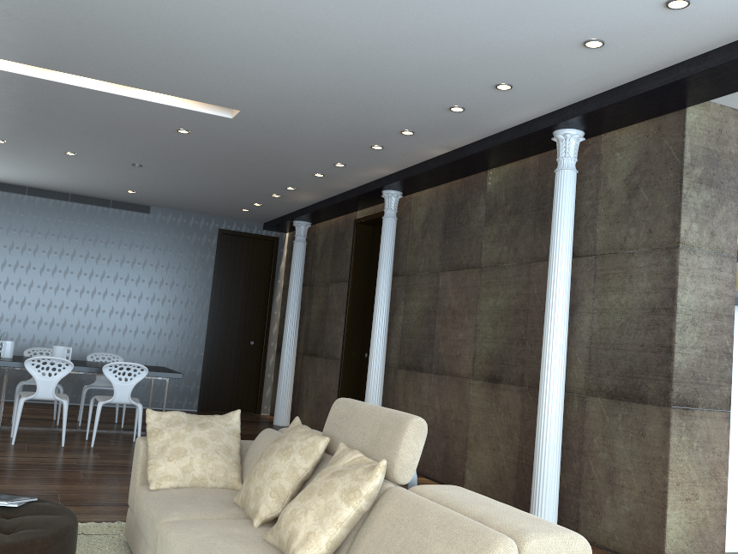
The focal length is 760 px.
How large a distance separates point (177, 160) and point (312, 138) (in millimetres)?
2100

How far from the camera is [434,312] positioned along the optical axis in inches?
298

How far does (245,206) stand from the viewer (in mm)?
10650

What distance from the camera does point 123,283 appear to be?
11154mm

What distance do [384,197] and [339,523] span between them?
591 centimetres

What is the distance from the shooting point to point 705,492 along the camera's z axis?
4.80 m

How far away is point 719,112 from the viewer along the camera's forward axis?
5016 mm

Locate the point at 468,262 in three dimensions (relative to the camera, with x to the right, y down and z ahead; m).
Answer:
(0.93, -0.13, 7.11)

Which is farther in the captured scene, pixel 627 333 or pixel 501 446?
pixel 501 446

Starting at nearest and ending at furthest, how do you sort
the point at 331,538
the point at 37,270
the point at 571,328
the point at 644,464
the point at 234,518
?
the point at 331,538, the point at 234,518, the point at 644,464, the point at 571,328, the point at 37,270

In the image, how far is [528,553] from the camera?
2198mm

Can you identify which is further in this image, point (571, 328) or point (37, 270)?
point (37, 270)

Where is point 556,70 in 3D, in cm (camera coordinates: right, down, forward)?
(116, -128, 470)

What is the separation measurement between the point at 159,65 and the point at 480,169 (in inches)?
119

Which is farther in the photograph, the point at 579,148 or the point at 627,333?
the point at 579,148

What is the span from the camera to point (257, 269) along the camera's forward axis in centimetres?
1210

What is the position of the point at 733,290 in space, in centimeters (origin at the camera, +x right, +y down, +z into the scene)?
(238, 9, 499)

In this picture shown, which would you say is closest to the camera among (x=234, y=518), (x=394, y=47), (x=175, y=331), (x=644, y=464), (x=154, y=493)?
(x=234, y=518)

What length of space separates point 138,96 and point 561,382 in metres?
3.95

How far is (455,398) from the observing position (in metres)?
7.02

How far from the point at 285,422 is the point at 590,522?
602 centimetres

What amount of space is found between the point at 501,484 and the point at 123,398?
372cm

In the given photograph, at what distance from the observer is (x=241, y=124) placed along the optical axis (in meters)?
6.55
